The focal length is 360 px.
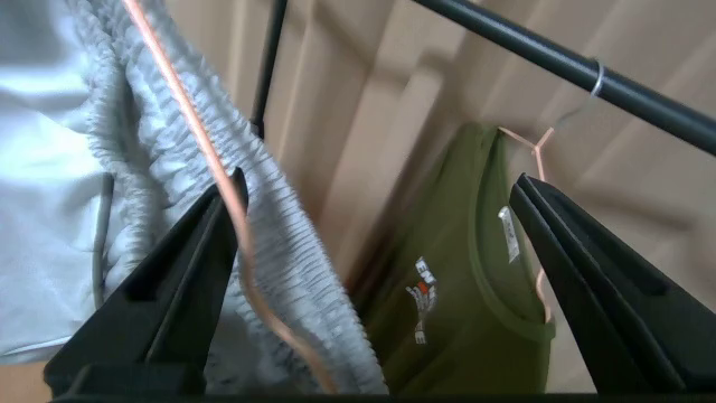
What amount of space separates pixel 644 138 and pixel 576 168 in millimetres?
83

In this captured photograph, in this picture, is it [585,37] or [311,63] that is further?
[311,63]

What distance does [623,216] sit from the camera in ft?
1.694

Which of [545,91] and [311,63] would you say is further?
[311,63]

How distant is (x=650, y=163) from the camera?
46.8 centimetres

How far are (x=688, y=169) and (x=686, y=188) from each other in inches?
1.03

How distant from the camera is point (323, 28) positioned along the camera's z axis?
628mm

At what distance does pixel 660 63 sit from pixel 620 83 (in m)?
0.177

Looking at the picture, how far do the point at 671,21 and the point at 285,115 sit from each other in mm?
633

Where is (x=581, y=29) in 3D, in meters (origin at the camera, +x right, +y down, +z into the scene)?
(0.276, -0.213, 0.442)

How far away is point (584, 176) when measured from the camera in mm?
505

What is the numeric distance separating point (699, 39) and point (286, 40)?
0.579 meters

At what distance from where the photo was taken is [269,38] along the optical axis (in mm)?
646

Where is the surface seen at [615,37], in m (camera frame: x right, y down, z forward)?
(0.302, -0.193, 0.419)

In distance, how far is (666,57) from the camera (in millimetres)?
385

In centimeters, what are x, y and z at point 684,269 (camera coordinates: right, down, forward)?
(45.7, 9.4, 50.1)

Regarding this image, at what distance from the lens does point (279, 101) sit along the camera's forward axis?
2.473 ft

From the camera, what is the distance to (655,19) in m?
0.387

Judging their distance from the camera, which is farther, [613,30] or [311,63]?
[311,63]

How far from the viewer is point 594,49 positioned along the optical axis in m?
0.439

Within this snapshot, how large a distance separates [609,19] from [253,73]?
1.858 feet
